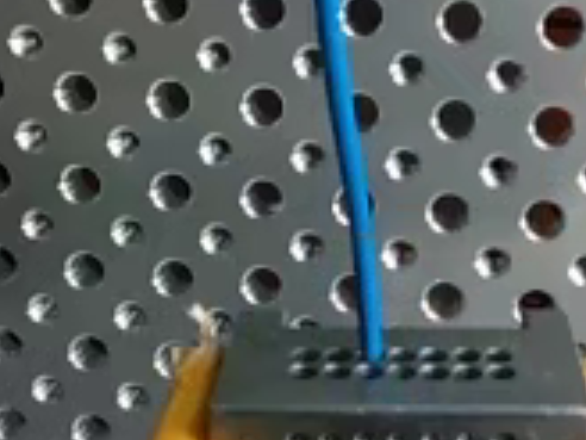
Q1. Estimate the true distance between the dark grey connector located at [401, 395] and pixel [473, 402]. Report lengths in inches. Format: JSON
A1. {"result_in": 0.3}

Q2. Along the viewing direction, how far away is the dark grey connector located at [401, 395] in inches? Format: JSON
A2. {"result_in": 4.6}

Q3. Is the distance from the camera to pixel [98, 220] greater than the distance to pixel [473, 402]? Format: JSON
A3. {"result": true}

Q4. Pixel [23, 191] is how far from the camera in inches? Format: JSON
A4. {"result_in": 9.5}

Q5. From where this photo was taken, how far away is pixel [212, 30] in inches? Format: JSON
A5. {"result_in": 8.8}

Q6. What's the depth of pixel [244, 130] in this frame in inches? Format: JSON
A6. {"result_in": 9.0}

